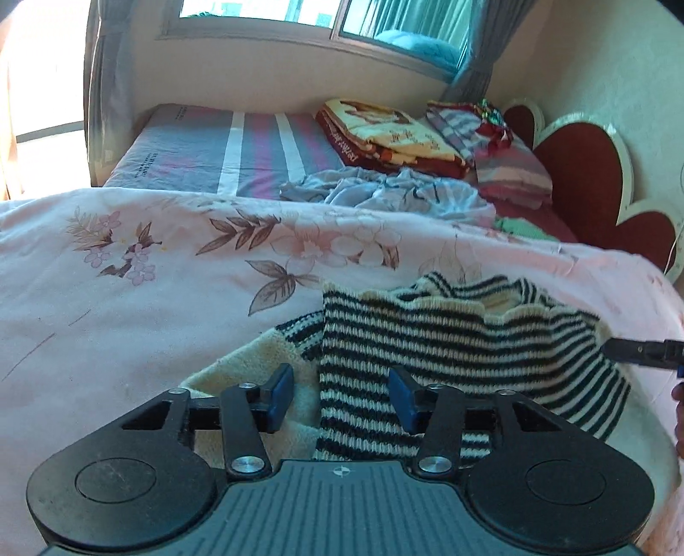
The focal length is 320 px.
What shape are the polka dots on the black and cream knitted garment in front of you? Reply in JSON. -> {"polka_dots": null, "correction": "The black and cream knitted garment has stripes, not polka dots."}
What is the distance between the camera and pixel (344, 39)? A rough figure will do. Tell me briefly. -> Pixel (344, 39) appears at a camera distance of 1.26 meters.
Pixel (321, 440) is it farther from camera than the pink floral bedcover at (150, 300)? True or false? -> False
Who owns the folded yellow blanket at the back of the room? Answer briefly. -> Can't tell from the photo.
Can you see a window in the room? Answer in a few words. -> Yes, at the back.
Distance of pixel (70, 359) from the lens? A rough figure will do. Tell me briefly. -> The distance from the camera to pixel (70, 359) is 0.13 meters.
